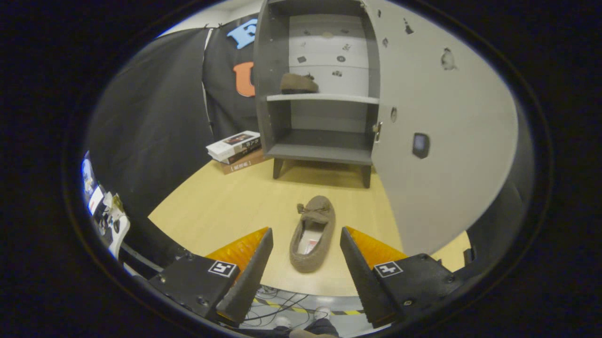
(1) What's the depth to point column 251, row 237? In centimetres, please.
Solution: ~11.9cm.
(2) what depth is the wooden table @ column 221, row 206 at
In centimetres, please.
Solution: ~47.3cm.
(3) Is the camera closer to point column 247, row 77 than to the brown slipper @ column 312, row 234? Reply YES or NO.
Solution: NO.
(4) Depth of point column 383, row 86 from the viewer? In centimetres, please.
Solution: ~30.5cm.
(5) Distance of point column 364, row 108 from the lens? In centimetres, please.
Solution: ~60.1cm.
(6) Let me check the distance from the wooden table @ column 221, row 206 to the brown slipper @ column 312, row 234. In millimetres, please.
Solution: ~338mm.
